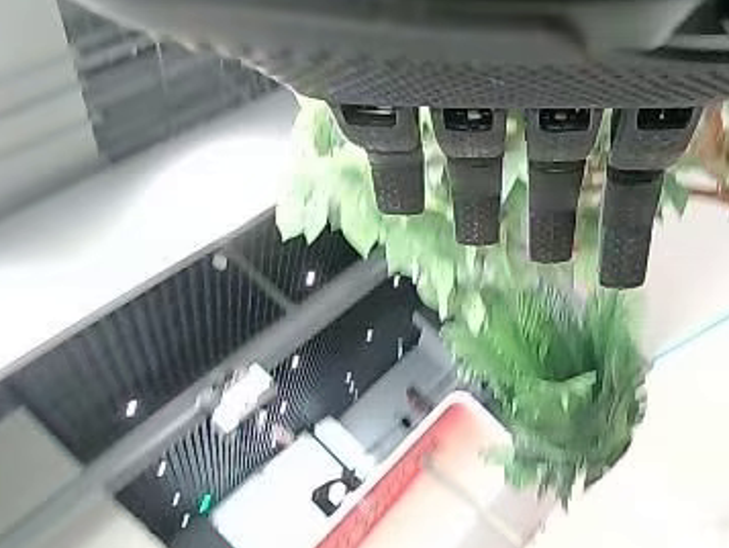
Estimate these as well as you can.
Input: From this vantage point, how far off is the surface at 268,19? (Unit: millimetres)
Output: 60 millimetres from the camera.
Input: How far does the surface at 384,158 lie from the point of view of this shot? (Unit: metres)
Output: Approximately 0.144 metres.
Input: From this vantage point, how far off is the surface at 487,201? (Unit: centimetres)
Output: Estimated at 16.2 centimetres.
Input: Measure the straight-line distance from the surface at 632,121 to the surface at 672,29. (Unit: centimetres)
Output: Approximately 6.2 centimetres.
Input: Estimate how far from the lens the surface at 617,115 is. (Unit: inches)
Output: 4.6 inches from the camera.
